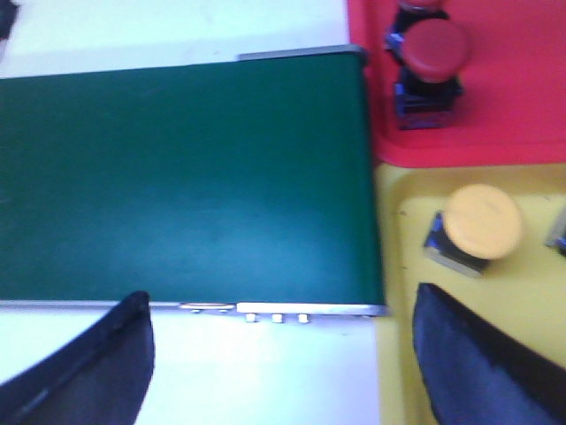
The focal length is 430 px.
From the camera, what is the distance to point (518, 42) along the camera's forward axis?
1.070 ft

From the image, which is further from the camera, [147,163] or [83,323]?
[83,323]

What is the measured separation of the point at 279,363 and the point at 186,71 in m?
0.198

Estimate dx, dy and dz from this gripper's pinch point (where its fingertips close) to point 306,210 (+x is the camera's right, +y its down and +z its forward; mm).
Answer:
(12, -27, 125)

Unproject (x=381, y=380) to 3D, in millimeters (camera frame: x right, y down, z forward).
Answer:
(59, 103, 253)

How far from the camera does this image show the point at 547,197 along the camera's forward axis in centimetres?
29.0

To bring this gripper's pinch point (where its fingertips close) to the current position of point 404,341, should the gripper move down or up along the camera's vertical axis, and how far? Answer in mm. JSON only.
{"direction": "down", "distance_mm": 52}

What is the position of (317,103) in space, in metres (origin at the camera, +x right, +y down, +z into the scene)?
(0.022, -0.059, 0.259)

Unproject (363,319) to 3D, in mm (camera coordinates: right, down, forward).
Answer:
(55, 77, 288)

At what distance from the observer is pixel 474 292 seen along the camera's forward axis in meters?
0.280

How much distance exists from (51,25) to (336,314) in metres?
0.361

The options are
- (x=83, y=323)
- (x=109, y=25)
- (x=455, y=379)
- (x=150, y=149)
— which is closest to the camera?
(x=455, y=379)

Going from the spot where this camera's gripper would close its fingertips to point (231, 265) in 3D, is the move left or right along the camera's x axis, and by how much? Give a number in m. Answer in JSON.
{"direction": "left", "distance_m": 0.030}

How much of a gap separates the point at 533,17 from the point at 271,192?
25.1 cm

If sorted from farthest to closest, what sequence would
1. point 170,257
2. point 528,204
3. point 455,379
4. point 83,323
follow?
point 83,323 → point 528,204 → point 170,257 → point 455,379

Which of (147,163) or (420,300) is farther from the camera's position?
(147,163)

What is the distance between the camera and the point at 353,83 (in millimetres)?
260

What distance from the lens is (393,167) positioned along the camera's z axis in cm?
28.1

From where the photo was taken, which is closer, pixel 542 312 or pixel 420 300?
pixel 420 300

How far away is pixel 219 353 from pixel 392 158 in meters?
0.172

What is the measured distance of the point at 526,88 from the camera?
0.314m

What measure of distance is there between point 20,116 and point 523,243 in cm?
33.4

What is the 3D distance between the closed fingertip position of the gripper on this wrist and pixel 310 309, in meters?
0.112

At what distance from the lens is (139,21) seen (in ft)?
1.256

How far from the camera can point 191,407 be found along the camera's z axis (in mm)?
285

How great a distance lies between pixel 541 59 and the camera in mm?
319

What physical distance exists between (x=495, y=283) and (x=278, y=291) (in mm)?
147
